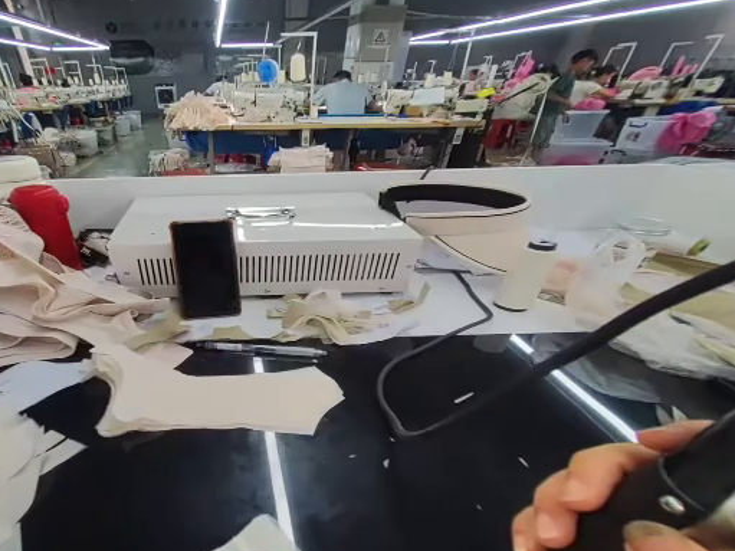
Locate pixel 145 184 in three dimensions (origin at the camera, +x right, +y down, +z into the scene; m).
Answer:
(-0.379, -0.214, 0.730)

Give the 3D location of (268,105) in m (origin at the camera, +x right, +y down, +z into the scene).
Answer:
(-0.656, -1.426, 2.996)

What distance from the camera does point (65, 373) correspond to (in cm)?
35.9

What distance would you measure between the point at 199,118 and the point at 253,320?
2.776 meters

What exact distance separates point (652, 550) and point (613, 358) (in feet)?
1.614

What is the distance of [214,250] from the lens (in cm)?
52.3

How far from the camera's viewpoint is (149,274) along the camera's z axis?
1.706 ft

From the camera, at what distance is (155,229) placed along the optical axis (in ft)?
1.781

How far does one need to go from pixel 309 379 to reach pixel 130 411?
172mm

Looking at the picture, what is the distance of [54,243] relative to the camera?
1.782ft

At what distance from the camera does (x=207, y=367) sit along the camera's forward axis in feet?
1.351

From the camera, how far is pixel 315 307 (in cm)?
54.5

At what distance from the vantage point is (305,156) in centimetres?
277.9

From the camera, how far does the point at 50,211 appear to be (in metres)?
0.531

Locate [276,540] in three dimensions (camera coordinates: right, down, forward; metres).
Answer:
(-0.053, 0.221, 0.250)
